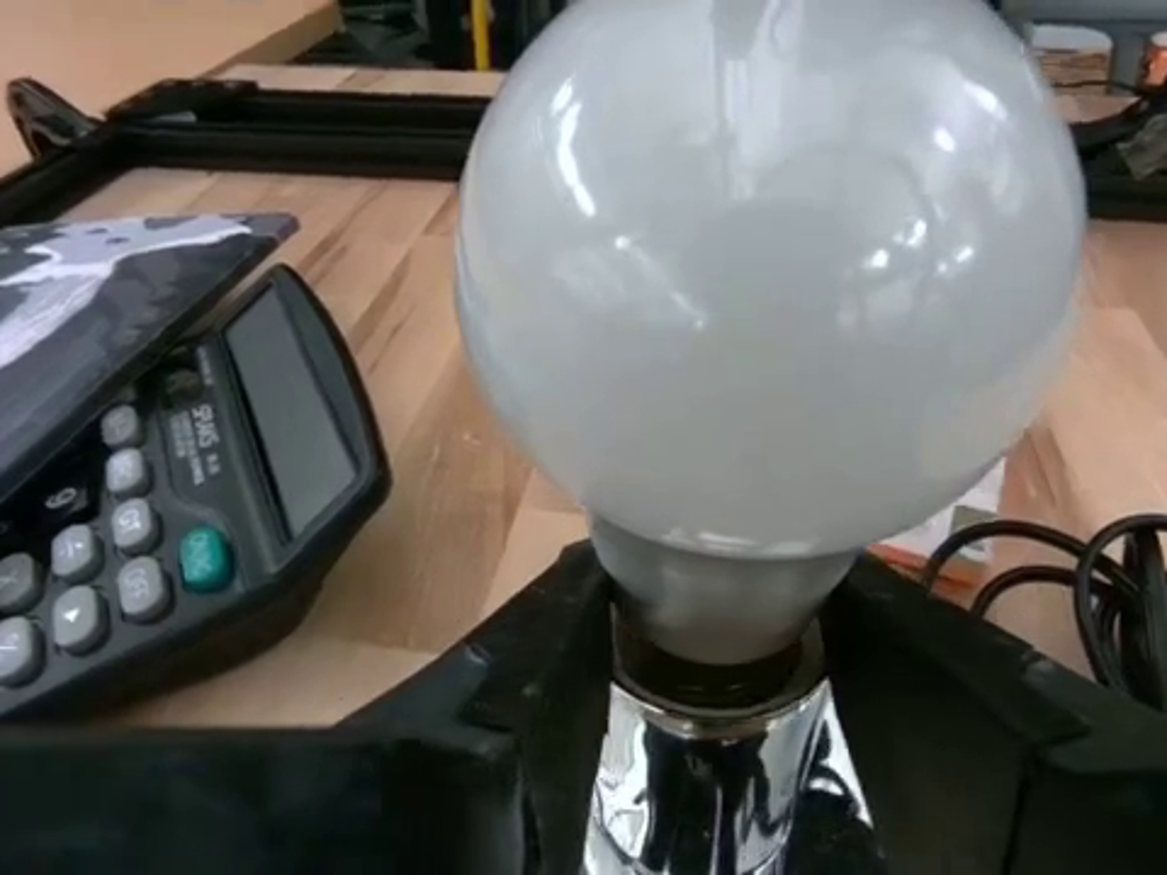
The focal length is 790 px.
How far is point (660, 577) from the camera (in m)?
0.08
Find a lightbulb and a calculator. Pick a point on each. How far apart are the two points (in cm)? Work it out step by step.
Lightbulb: at (774, 268), depth: about 5.6 cm
Calculator: at (105, 509), depth: about 19.8 cm
Difference in the image plane: about 14.4 cm
Depth difference = 19.8 - 5.6 = 14.2 cm
Total distance = sqrt(difference in the image plane^2 + depth difference^2) = sqrt(14.4^2 + 14.2^2) = 20.2 cm
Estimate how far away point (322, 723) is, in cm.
17.9
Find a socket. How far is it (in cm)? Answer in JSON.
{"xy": [703, 778], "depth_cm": 10.2}
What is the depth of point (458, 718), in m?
0.06
